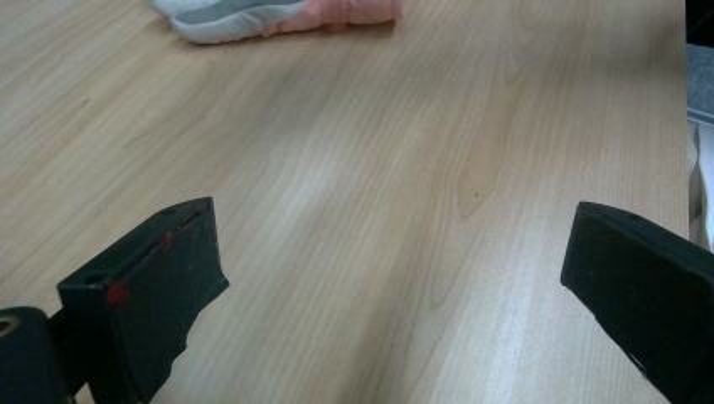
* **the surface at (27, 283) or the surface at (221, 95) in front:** the surface at (27, 283)
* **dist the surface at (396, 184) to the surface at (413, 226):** 0.031 meters
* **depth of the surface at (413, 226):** 0.218 meters
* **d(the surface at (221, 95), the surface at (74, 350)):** 0.248 meters
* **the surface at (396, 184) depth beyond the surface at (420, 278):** 0.032 meters
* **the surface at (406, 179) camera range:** 0.235 meters
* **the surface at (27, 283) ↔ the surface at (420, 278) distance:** 0.216 meters
